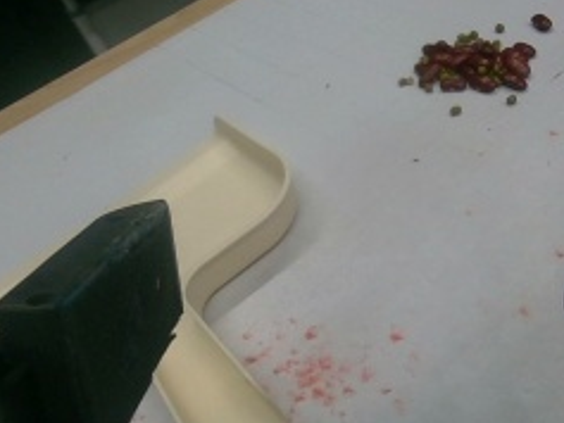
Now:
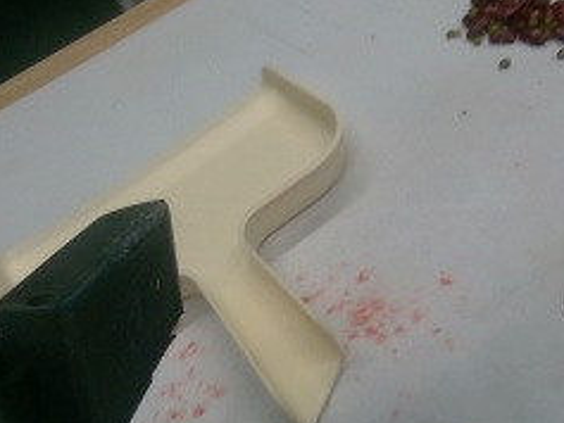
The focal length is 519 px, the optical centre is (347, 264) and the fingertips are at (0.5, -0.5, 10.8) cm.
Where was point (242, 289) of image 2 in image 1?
[183, 352]
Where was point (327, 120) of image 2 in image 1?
[276, 170]
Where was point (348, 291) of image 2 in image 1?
[295, 349]
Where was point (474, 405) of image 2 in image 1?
out of view
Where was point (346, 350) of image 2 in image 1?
[291, 414]
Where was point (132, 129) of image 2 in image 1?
[80, 182]
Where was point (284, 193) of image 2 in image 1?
[229, 248]
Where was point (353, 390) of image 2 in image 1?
out of view
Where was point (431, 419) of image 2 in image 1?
out of view
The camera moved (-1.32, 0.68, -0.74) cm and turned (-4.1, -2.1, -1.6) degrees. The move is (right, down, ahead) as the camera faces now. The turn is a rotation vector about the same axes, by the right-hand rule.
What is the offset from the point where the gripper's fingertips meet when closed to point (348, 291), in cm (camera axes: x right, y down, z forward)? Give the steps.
In image 1: (295, 349)
Lens distortion: small
Without the rotation = (295, 349) rotated by (4.1, 2.1, 1.6) degrees = (313, 310)
Shift in x = 313 − 348 = -35 px
Pixels from centre = 313 − 347 = -34 px
Depth = (focal length × move right − pixels from centre × move ahead) / shift = (519 × (-1.32) − (-34) × (-0.74)) / (-35) = (-685.08 − 25.16) / (-35) = -710.24 / (-35) = 20.3 cm
Right of the camera = (x − centre x) × depth / focal length = (348 − 347) × 20.3 / 519 = 0.0 cm
Down from the camera = (y − centre y) × depth / focal length = (291 − 264) × 20.3 / 519 = 1.1 cm
Offset = (right, down, depth) − fingertips = (0.0, 1.1, 20.3) − (0.5, -0.5, 10.8) = (-0.5, 1.6, 9.5) cm
Between the fingers? no
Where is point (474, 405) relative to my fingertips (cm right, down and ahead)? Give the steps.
In image 1: out of view, so can't triangulate
Depth by eye ≈ 16.4 cm
Right of the camera = (x − centre x) × depth / focal length = (474 − 347) × 16.4 / 519 = 4.0 cm
Down from the camera = (y − centre y) × depth / focal length = (405 − 264) × 16.4 / 519 = 4.5 cm
Offset = (right, down, depth) − fingertips = (4.0, 4.5, 16.4) − (0.5, -0.5, 10.8) = (3.5, 5.0, 5.6) cm
Between the fingers? no
